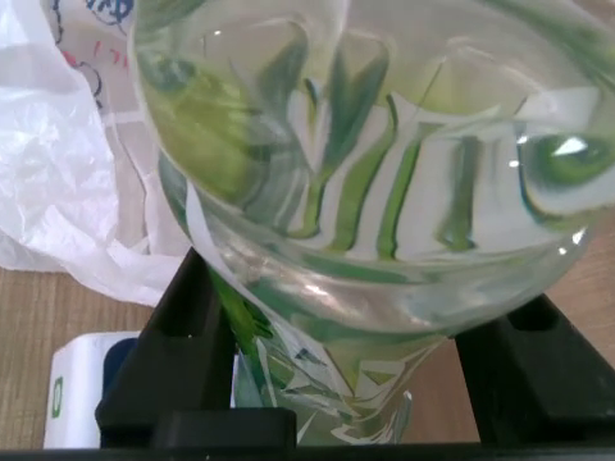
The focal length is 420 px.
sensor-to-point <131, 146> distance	292 mm
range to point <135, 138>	292 mm
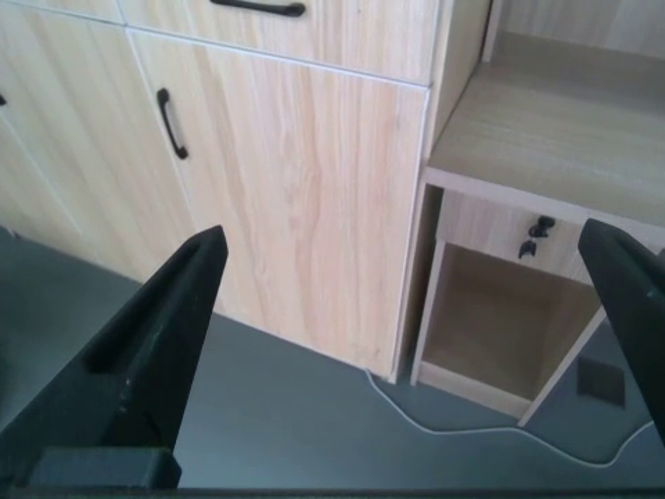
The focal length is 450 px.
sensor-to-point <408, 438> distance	1101 mm
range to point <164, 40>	691 mm
